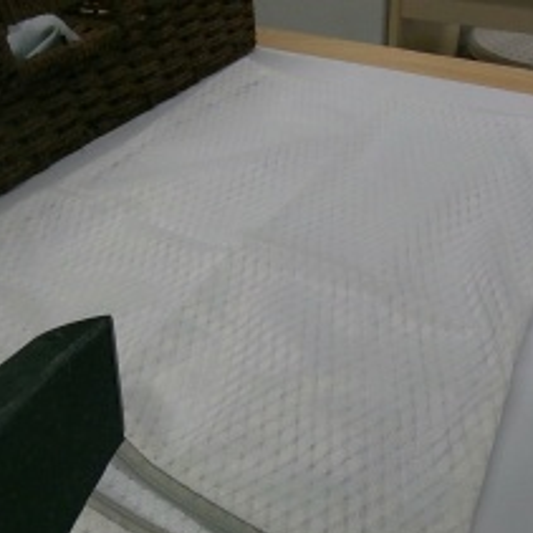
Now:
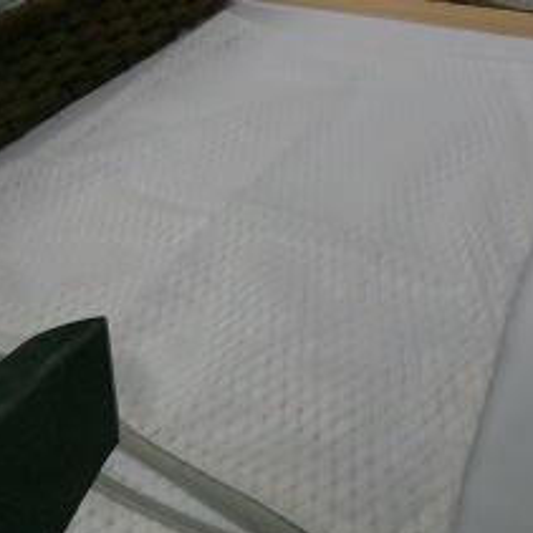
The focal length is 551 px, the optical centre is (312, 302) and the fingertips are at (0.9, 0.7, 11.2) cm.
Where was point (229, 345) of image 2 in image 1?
[243, 379]
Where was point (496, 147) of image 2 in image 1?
[504, 198]
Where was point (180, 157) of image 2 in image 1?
[199, 195]
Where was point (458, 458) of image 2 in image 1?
[467, 499]
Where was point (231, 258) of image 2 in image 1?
[247, 295]
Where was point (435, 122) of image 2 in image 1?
[446, 171]
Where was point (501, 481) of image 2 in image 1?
[509, 524]
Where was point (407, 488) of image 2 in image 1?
[418, 528]
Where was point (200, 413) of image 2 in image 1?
[214, 445]
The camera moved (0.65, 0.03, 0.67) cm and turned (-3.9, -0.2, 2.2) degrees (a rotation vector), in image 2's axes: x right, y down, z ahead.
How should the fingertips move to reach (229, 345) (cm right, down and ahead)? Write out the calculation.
Same point in image 1: (243, 379)
Lens distortion: small
With the camera's turn undone = (243, 379) rotated by (3.9, 0.2, -2.2) degrees = (248, 344)
Shift in x = 248 - 229 = 19 px
Pixels from centre = 248 - 312 = -64 px
Depth = (focal length * move right - pixels from centre * move ahead) / shift = (551 * 0.65 - (-64) * 0.67) / 19 = (358.15 - (-42.88)) / 19 = 401.03 / 19 = 21.1 cm
Right of the camera = (x - centre x) * depth / focal length = (229 - 312) * 21.1 / 551 = -3.2 cm
Down from the camera = (y - centre y) * depth / focal length = (345 - 302) * 21.1 / 551 = 1.6 cm
Offset = (right, down, depth) - fingertips = (-3.2, 1.6, 21.1) - (0.9, 0.7, 11.2) = (-4.1, 0.9, 9.9) cm
Between the fingers? no
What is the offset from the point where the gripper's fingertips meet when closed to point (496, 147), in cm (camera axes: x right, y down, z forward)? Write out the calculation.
Same point in image 1: (504, 198)
Lens distortion: small
With the camera's turn undone = (504, 198) rotated by (3.9, 0.2, -2.2) degrees = (504, 151)
Shift in x = 504 - 496 = 8 px, too small to triangulate
Estimated depth ≈ 28.6 cm
Right of the camera = (x - centre x) * depth / focal length = (496 - 312) * 28.6 / 551 = 9.6 cm
Down from the camera = (y - centre y) * depth / focal length = (147 - 302) * 28.6 / 551 = -8.0 cm
Offset = (right, down, depth) - fingertips = (9.6, -8.0, 28.6) - (0.9, 0.7, 11.2) = (8.7, -8.7, 17.4) cm
Between the fingers? no
